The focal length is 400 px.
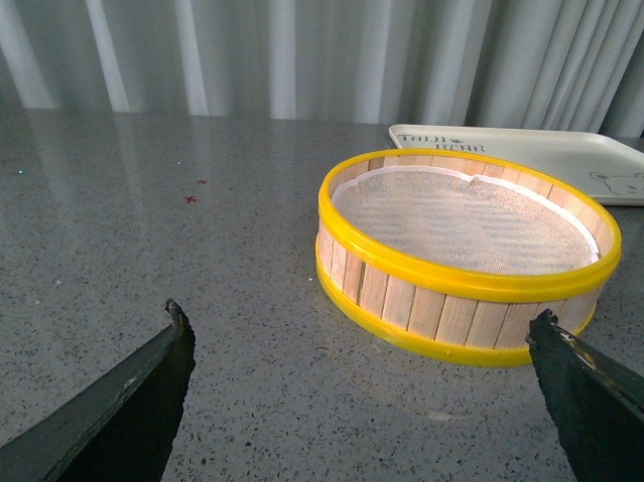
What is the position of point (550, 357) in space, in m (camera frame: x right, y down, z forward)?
(0.052, 0.027, 0.090)

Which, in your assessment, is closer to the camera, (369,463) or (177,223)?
(369,463)

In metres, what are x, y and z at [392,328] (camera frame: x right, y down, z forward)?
(0.045, 0.056, 0.254)

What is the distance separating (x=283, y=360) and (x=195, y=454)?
0.07m

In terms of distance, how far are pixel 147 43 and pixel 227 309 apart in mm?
595

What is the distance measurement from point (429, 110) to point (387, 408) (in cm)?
63.0

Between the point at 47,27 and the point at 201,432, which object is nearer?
the point at 201,432

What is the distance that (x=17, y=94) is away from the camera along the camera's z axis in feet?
2.31

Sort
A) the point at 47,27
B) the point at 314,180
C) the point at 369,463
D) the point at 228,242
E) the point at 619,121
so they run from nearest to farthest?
the point at 369,463 → the point at 228,242 → the point at 314,180 → the point at 47,27 → the point at 619,121

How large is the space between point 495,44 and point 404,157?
433mm

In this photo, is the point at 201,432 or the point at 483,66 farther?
the point at 483,66

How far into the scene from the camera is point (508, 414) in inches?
8.67

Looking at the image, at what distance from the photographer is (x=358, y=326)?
0.28 meters

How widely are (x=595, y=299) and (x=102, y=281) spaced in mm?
351

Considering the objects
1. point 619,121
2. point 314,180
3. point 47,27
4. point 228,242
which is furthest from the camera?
point 619,121

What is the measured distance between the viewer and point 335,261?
0.918 ft

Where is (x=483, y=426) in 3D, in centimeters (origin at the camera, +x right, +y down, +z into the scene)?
(8.7, 9.9, 21.3)

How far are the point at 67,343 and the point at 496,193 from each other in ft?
1.24

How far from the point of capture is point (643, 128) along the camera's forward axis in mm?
745

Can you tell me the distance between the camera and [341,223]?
0.27 metres

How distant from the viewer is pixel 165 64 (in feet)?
2.30

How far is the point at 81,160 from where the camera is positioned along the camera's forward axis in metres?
0.52

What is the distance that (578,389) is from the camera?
0.08m
